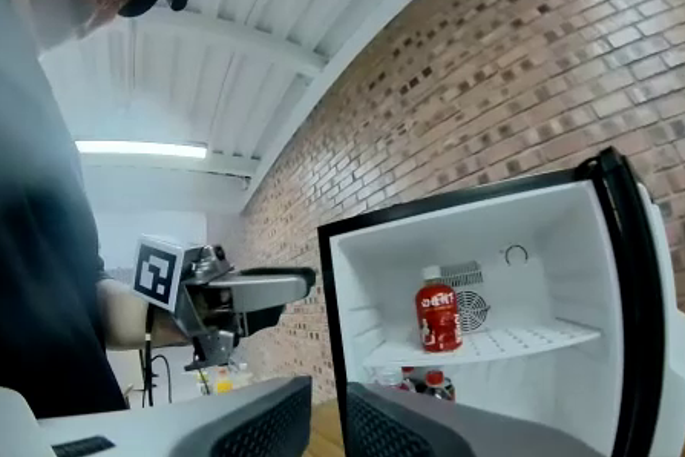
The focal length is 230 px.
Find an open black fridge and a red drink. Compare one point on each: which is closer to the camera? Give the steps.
Open black fridge: at (495, 212), depth ≈ 28.4 cm
Red drink: at (435, 313), depth ≈ 35.3 cm
Depths: 28.4 < 35.3
Closer to the camera: open black fridge
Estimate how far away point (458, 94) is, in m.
0.691
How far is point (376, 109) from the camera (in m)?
1.033
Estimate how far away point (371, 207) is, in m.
1.095
